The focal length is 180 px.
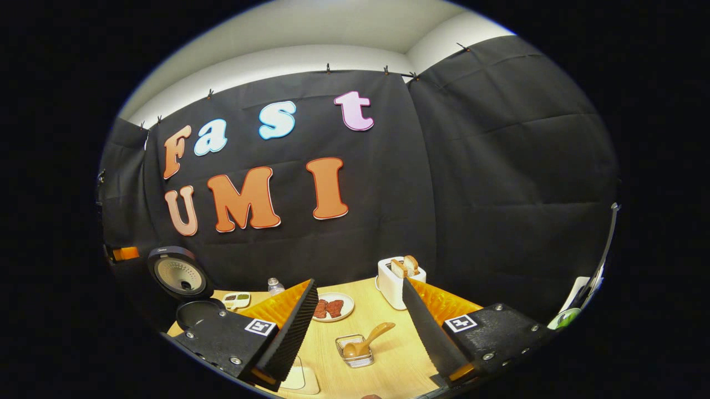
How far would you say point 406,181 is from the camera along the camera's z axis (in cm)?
89.1

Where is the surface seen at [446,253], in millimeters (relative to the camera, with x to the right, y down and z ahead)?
(496, 315, 853)

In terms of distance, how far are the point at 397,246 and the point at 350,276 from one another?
30.9 centimetres

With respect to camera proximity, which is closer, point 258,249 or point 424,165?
point 258,249

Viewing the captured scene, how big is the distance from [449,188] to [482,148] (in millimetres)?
297

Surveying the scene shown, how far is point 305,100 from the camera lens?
746 mm

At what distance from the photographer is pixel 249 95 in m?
0.662

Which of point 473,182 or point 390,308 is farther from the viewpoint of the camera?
point 473,182

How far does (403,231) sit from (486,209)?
0.449 m

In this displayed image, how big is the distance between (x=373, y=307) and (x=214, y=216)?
86.6 centimetres

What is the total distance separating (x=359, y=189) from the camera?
843 millimetres

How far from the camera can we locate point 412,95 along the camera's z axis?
916 mm

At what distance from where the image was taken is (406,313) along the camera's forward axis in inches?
19.37

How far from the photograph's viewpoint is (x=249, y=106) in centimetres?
67.1

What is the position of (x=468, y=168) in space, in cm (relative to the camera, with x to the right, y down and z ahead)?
(52.2, -18.1, 69.4)

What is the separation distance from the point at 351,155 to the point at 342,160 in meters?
0.057

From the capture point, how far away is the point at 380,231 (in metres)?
0.882

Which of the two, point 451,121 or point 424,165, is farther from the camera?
point 424,165

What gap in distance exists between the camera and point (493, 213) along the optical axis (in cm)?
59.2

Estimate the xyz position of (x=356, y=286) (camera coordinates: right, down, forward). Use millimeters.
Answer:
(-1, 452, 766)

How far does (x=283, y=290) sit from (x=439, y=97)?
128.8 centimetres
